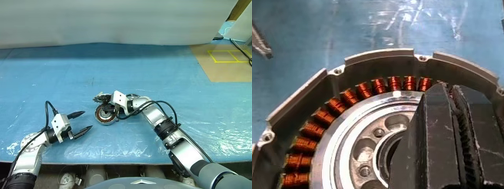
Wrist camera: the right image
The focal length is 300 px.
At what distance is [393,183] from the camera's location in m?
0.06

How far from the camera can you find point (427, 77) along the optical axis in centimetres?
12.5

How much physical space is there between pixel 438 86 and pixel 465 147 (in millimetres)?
34

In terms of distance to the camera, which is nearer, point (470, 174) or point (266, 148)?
point (470, 174)

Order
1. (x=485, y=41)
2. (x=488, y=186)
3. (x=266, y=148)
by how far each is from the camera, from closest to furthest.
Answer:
(x=488, y=186) → (x=266, y=148) → (x=485, y=41)

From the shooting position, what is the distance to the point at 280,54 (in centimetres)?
17.6

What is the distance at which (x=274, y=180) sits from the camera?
10.7cm

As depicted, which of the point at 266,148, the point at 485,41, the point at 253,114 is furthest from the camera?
the point at 485,41

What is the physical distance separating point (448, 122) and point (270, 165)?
6.4 centimetres

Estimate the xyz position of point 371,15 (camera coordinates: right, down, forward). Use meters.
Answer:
(-0.004, -0.051, 0.193)

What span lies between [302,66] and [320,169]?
7.9 cm

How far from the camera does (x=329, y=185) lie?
0.10m

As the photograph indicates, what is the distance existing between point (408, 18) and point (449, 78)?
8.1cm

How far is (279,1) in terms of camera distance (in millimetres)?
206

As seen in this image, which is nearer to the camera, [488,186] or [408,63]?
[488,186]

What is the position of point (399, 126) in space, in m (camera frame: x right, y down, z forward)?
(0.008, 0.012, 0.113)

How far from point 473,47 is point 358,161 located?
102 millimetres

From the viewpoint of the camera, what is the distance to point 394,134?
108 millimetres

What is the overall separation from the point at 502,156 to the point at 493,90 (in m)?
0.06

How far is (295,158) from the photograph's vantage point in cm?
10.7

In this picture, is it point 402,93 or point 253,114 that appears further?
point 253,114

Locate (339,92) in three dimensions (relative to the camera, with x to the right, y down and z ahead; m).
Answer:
(-0.015, -0.001, 0.122)

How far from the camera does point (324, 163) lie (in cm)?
10.4
